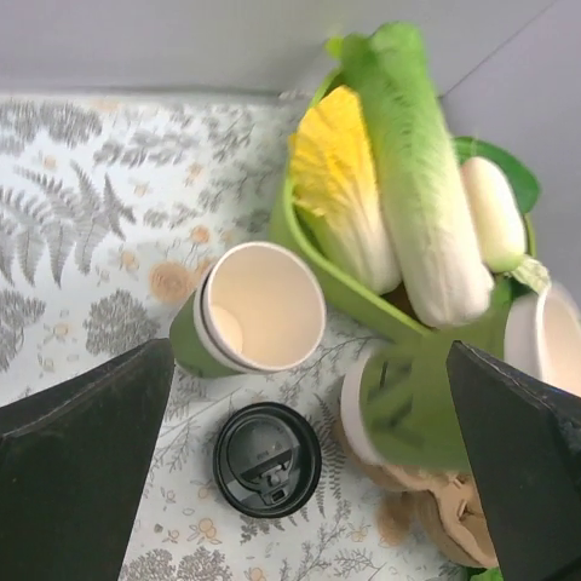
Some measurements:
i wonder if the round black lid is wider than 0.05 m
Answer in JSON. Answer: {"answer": true}
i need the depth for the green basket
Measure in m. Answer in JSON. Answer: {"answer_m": 0.451}
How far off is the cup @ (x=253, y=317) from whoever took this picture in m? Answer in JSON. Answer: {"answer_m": 0.392}
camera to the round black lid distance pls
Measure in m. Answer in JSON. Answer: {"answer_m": 0.403}
